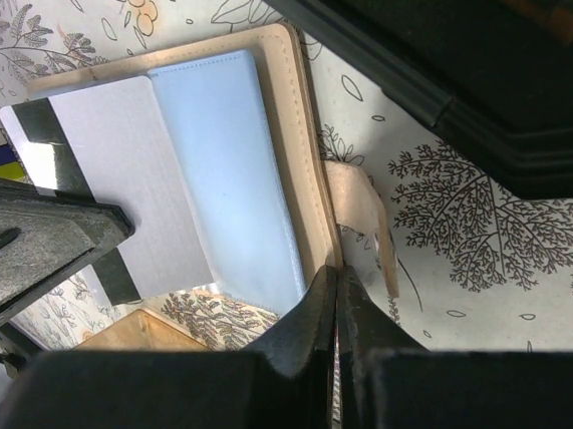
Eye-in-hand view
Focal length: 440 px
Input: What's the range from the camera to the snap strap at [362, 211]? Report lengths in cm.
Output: 13.3 cm or so.
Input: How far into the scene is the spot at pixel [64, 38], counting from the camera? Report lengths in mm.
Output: 193 mm or so.
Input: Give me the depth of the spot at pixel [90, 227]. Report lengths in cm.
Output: Approximately 17.3 cm.
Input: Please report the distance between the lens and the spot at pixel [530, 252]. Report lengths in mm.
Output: Depth: 108 mm.
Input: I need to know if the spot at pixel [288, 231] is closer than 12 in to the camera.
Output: Yep.
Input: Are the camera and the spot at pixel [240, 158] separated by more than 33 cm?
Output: Nope.
